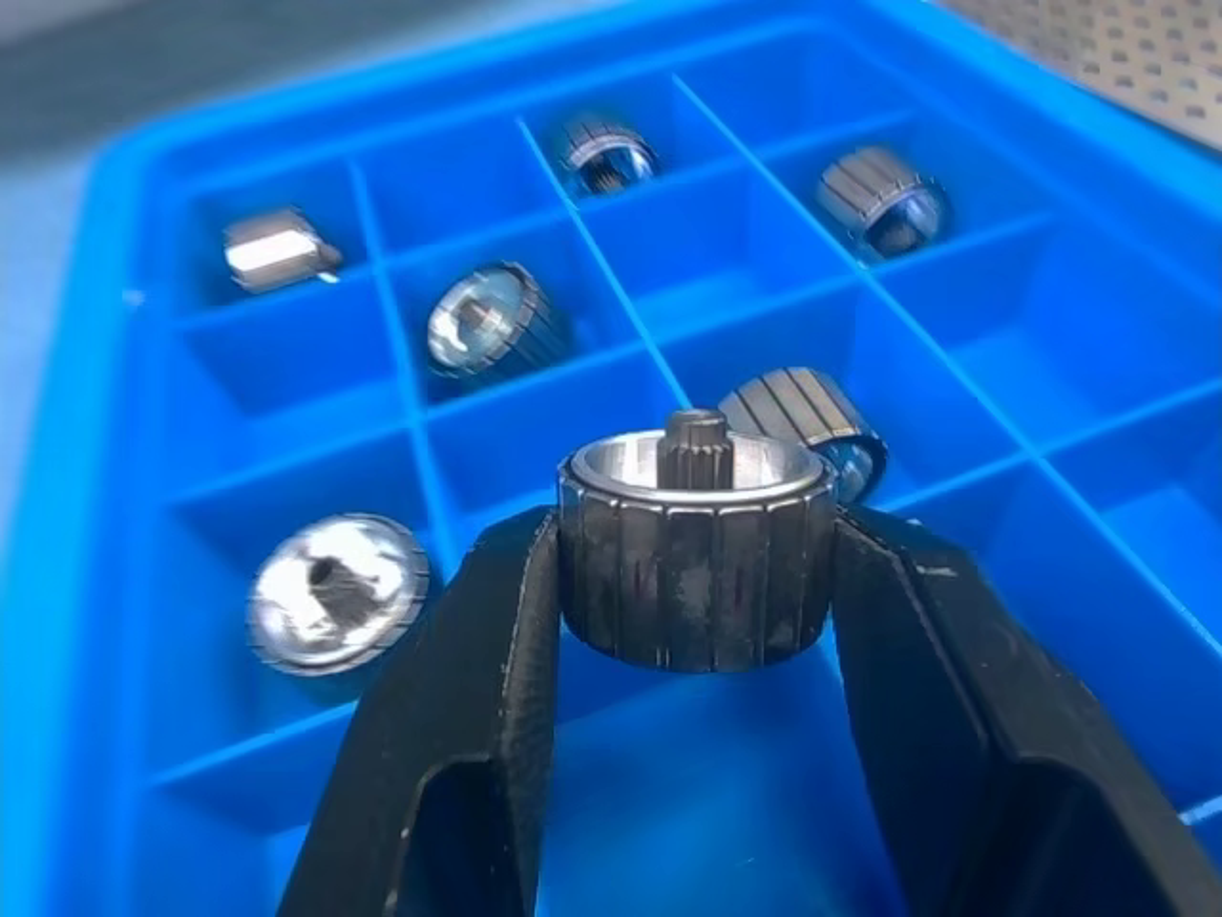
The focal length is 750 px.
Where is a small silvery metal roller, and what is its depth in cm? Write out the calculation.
Pixel: (795, 405)
Endpoints: (748, 381), (882, 469)
Span in the image = sqrt((882 - 748)^2 + (469 - 381)^2) = 160 px
Physical span ≈ 3.1 cm
Distance = focal length * physical span / span in the image = 750 * 3.1 / 160 = 14.5 cm
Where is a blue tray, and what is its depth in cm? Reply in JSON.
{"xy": [1033, 362], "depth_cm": 18.4}
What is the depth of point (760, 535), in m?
0.089
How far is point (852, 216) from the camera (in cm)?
19.1
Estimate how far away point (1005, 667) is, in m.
0.067
